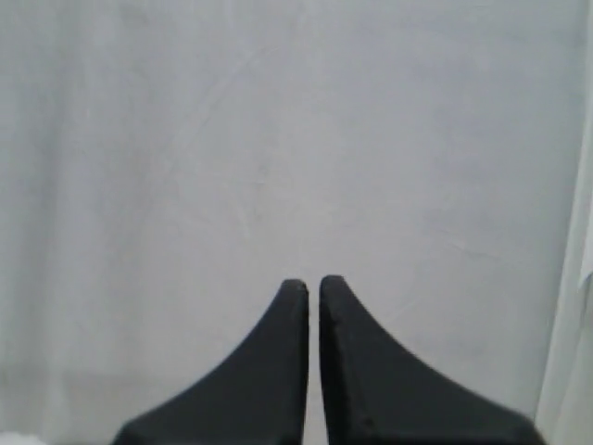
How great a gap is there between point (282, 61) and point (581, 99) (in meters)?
0.450

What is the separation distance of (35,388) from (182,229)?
343 millimetres

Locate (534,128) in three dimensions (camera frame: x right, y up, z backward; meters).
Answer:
(0.356, 0.114, -0.688)

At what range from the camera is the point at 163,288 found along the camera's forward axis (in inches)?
28.68

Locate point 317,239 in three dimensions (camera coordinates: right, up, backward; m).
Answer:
(0.034, -0.055, -0.713)

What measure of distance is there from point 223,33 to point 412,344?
1.841 feet

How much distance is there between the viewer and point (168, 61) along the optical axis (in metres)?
0.725

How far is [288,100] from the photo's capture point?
714 mm

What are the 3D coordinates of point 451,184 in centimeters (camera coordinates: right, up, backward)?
(23.8, 3.0, -69.9)

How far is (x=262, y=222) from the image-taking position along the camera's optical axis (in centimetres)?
72.5

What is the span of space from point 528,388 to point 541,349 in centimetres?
6.2

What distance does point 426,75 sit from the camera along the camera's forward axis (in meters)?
0.697

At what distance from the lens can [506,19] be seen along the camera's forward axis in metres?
0.683

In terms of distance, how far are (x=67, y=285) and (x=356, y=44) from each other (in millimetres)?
588

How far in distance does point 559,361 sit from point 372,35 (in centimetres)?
56.1

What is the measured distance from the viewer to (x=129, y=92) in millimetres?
730

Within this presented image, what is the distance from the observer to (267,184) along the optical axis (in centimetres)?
72.2

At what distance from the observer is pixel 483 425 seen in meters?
0.053
